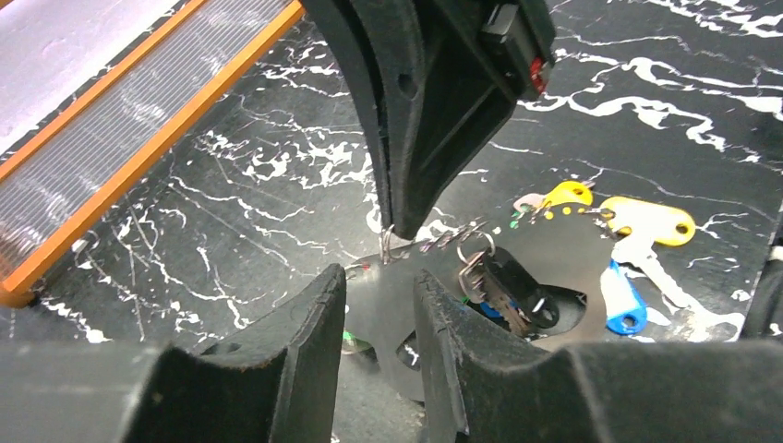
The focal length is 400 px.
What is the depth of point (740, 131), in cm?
24.4
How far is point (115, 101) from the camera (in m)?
0.44
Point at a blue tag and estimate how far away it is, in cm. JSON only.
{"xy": [626, 308], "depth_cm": 20.0}
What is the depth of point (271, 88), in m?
0.40
